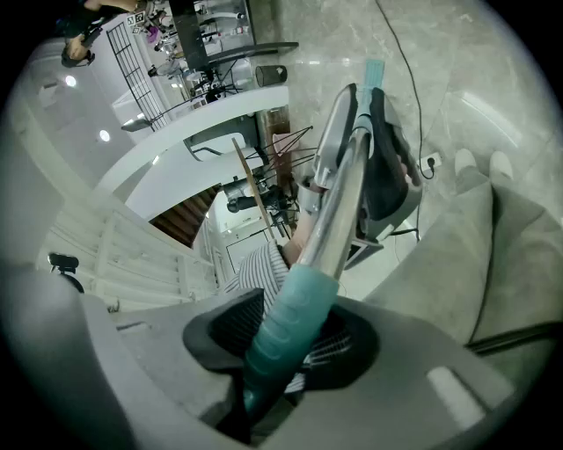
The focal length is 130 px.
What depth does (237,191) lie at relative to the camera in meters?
3.177

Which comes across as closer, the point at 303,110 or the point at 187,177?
the point at 303,110

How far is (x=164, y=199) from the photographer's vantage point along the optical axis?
1671 millimetres

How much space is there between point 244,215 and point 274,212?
248.3cm

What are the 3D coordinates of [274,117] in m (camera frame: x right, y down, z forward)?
(-0.099, -1.238, 1.290)

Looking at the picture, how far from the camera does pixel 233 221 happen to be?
4251mm

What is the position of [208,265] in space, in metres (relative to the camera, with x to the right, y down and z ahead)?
(-2.187, 1.226, 3.506)

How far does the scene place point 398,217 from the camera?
0.096m

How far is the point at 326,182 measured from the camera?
0.158 metres

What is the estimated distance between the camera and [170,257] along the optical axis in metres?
2.294

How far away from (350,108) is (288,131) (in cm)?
176.2

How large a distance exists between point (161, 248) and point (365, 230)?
10.620ft

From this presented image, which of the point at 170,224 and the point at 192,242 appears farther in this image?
the point at 192,242

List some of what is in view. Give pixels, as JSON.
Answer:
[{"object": "teal end grip", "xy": [289, 328]}]

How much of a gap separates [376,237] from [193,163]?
239.9 centimetres

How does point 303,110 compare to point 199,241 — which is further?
point 199,241

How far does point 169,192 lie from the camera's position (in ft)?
5.519

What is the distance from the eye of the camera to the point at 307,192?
0.160 m
